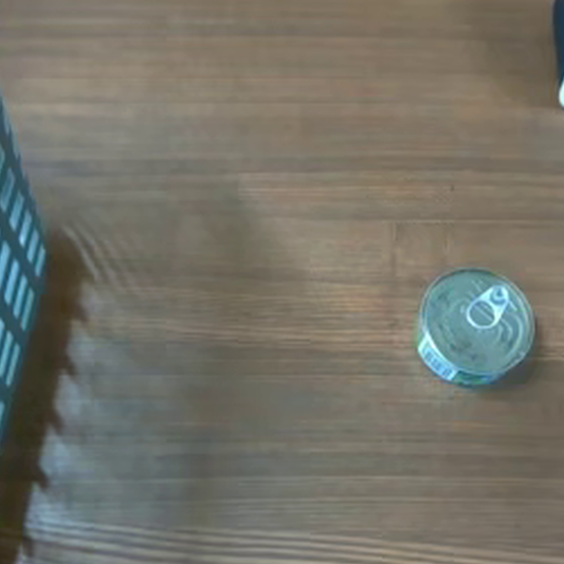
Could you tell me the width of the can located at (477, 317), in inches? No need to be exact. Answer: Around 3 in, I'd say.
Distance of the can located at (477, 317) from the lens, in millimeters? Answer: Its depth is about 484 mm.
